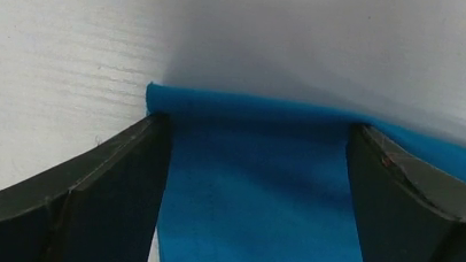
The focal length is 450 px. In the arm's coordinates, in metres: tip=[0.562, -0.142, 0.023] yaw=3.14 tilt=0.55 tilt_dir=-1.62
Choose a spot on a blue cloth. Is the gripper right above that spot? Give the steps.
Blue cloth: at (259, 254)
Going straight down, the gripper lands at: (256, 124)
Offset right in the image ≈ 0.000 m
Offset up in the image ≈ -0.057 m
Image right, in the arm's axes = (cos(yaw), sin(yaw)) = (cos(3.14), sin(3.14)) = (-1.000, 0.002)
Image up, in the arm's axes = (-sin(yaw), cos(yaw)) = (-0.002, -1.000)
Move = offset right × image right + offset up × image up = 0.000 × (-1.000, 0.002) + (-0.057) × (-0.002, -1.000) = (0.000, 0.057) m
Target = tip + move = (0.562, -0.142) + (0.000, 0.057) = (0.562, -0.085) m
Length of the move = √(0.000² + 0.057²) = 0.057 m
Lined up (within 0.02 m)? 0.057 ≥ 0.02, so no
